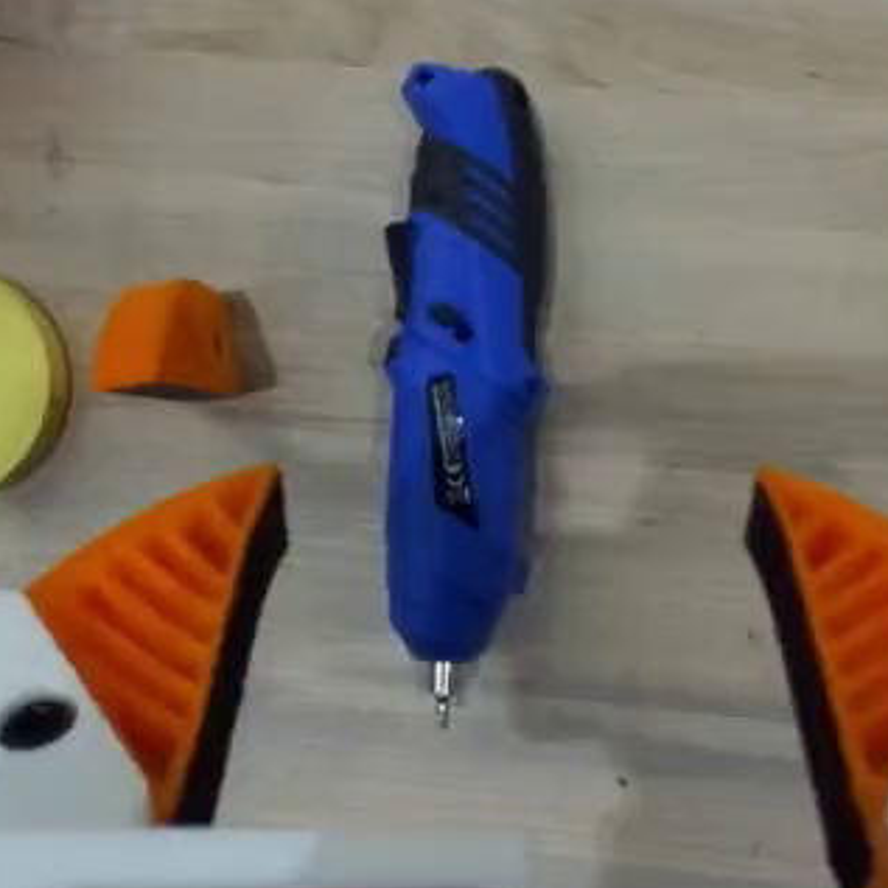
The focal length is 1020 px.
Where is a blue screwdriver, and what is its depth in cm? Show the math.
Position in the image: (469, 239)
Opposite edges: (467, 71), (467, 670)
Size in pixels = 670 - 71 = 599 px
True size ≈ 20.5 cm
Depth = focal length * true size / size in pixels = 1020 * 20.5 / 599 = 34.9 cm
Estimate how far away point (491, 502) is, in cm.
34.1
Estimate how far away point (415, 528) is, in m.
0.34
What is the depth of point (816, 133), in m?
0.38
